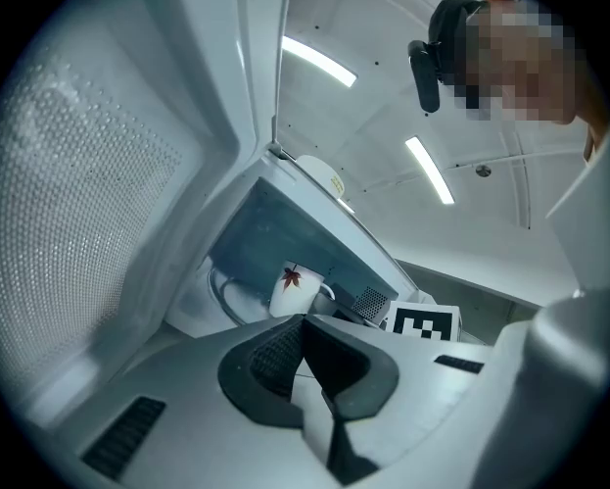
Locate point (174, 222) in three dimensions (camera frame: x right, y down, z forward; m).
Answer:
(-0.081, -0.013, 0.074)

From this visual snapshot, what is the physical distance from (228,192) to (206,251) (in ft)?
0.226

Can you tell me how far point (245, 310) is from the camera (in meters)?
0.226

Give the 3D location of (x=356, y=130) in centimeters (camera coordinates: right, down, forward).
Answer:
(114.5, -250.1, 269.1)

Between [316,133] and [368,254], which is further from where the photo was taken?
[316,133]

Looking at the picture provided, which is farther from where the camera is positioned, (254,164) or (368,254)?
(368,254)

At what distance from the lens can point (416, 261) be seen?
2.986 m

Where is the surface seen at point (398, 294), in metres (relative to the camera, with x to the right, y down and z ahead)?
(0.163, 0.088, 0.228)

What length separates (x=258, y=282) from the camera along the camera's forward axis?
1.114 feet

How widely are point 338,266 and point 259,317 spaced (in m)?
0.264

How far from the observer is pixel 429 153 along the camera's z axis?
1.352 meters

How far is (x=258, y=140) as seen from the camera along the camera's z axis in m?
0.090

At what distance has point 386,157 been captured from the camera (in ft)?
9.255

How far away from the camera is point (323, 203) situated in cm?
15.7

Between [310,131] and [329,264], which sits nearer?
[329,264]

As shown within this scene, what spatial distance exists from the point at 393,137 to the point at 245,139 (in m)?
3.473

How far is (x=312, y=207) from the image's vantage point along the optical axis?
15.5cm

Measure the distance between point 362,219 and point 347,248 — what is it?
5.631 metres

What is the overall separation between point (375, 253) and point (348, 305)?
170 millimetres

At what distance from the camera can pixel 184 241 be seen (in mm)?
92

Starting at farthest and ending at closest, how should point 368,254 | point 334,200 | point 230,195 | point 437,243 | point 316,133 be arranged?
point 316,133, point 437,243, point 368,254, point 334,200, point 230,195

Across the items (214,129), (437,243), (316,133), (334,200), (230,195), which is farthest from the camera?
(316,133)

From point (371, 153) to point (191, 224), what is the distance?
3.980 metres
